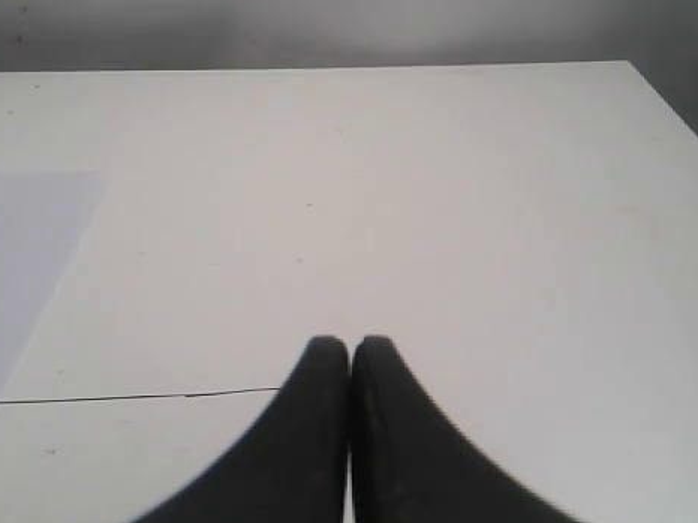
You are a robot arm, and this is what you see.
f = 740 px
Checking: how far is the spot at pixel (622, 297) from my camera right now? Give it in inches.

Looks like 16.1 in.

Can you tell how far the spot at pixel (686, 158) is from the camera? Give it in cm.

I'd estimate 53.2 cm.

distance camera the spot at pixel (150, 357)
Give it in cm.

Close to 37.1 cm.

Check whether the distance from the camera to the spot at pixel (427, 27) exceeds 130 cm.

no

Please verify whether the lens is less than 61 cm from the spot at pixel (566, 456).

yes

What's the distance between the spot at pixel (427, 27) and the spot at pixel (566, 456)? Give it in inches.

18.6 in

